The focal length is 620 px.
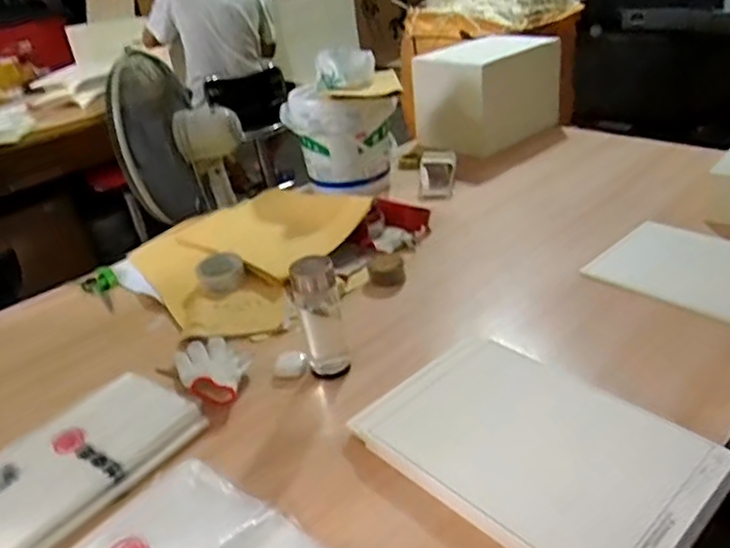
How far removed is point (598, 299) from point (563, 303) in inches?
2.27

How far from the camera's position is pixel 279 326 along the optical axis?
1.09 meters

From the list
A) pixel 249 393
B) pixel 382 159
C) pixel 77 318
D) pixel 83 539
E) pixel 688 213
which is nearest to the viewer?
pixel 83 539

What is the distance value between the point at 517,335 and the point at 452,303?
0.14m

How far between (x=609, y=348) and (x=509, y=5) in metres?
1.68

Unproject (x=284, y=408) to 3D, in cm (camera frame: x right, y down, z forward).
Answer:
(-11.4, 19.3, 90.0)

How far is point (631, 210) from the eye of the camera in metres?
1.49

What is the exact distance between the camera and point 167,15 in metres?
2.43

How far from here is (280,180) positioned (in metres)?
2.93

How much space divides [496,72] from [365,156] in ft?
1.31

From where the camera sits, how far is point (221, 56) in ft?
8.17

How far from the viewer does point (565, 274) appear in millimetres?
1080

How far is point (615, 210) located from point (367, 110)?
67.1cm

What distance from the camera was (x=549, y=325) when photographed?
106.8 cm

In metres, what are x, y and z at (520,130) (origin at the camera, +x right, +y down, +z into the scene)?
(0.428, -0.394, 1.694)

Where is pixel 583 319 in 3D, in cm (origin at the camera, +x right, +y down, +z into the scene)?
(37.2, 7.7, 103.9)

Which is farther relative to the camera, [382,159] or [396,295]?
[382,159]

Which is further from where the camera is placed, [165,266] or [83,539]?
[165,266]

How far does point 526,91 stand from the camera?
1624 millimetres

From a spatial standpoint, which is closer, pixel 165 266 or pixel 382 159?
pixel 165 266

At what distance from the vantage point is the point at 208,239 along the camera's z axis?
140.1cm

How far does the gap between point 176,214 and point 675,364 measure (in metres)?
1.19

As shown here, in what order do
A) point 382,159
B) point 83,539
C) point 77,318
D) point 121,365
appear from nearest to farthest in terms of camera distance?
point 83,539 → point 121,365 → point 77,318 → point 382,159
